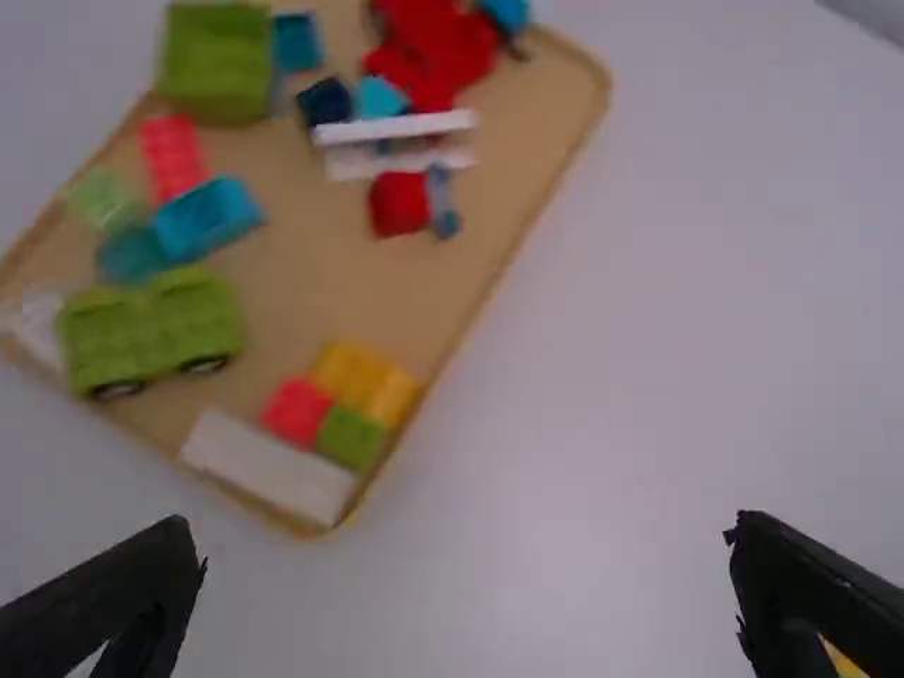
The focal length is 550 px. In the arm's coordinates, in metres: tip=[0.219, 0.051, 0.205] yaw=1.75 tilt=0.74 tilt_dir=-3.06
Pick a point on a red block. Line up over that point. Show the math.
Red block: at (297, 413)
Spot straight below the gripper: (429, 515)
Error right in the picture ≈ -0.077 m
Error up in the picture ≈ 0.057 m
Picture right, in the arm's axes = (cos(yaw), sin(yaw)) = (cos(1.75), sin(1.75)) = (-0.178, 0.984)
Picture up, in the arm's axes = (-sin(yaw), cos(yaw)) = (-0.984, -0.178)
Move = error right × picture right + error up × picture up = -0.077 × (-0.178, 0.984) + 0.057 × (-0.984, -0.178) = (-0.042, -0.086) m
Goal = tip + move = (0.219, 0.051) + (-0.042, -0.086) = (0.177, -0.035) m
Length of the move = √((-0.042)² + (-0.086)²) = 0.096 m
Already lined up (within 0.02 m)? 0.096 ≥ 0.02, so no
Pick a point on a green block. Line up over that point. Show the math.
Green block: at (351, 439)
Spot straight below the gripper: (429, 515)
Error right in the picture ≈ -0.046 m
Error up in the picture ≈ 0.042 m
Picture right, in the arm's axes = (cos(yaw), sin(yaw)) = (cos(1.75), sin(1.75)) = (-0.178, 0.984)
Picture up, in the arm's axes = (-sin(yaw), cos(yaw)) = (-0.984, -0.178)
Move = error right × picture right + error up × picture up = -0.046 × (-0.178, 0.984) + 0.042 × (-0.984, -0.178) = (-0.033, -0.053) m
Goal = tip + move = (0.219, 0.051) + (-0.033, -0.053) = (0.186, -0.002) m
Length of the move = √((-0.033)² + (-0.053)²) = 0.062 m
Already lined up (within 0.02 m)? 0.062 ≥ 0.02, so no
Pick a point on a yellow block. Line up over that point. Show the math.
Yellow block: at (369, 383)
Spot straight below the gripper: (429, 515)
Error right in the picture ≈ -0.037 m
Error up in the picture ≈ 0.075 m
Picture right, in the arm's axes = (cos(yaw), sin(yaw)) = (cos(1.75), sin(1.75)) = (-0.178, 0.984)
Picture up, in the arm's axes = (-sin(yaw), cos(yaw)) = (-0.984, -0.178)
Move = error right × picture right + error up × picture up = -0.037 × (-0.178, 0.984) + 0.075 × (-0.984, -0.178) = (-0.067, -0.050) m
Goal = tip + move = (0.219, 0.051) + (-0.067, -0.050) = (0.152, 0.001) m
Length of the move = √((-0.067)² + (-0.050)²) = 0.084 m
Already lined up (within 0.02 m)? 0.084 ≥ 0.02, so no
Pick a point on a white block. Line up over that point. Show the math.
White block: at (269, 466)
Spot straight below the gripper: (429, 515)
Error right in the picture ≈ -0.093 m
Error up in the picture ≈ 0.027 m
Picture right, in the arm's axes = (cos(yaw), sin(yaw)) = (cos(1.75), sin(1.75)) = (-0.178, 0.984)
Picture up, in the arm's axes = (-sin(yaw), cos(yaw)) = (-0.984, -0.178)
Move = error right × picture right + error up × picture up = -0.093 × (-0.178, 0.984) + 0.027 × (-0.984, -0.178) = (-0.010, -0.096) m
Goal = tip + move = (0.219, 0.051) + (-0.010, -0.096) = (0.209, -0.045) m
Length of the move = √((-0.010)² + (-0.096)²) = 0.097 m
Already lined up (within 0.02 m)? 0.097 ≥ 0.02, so no
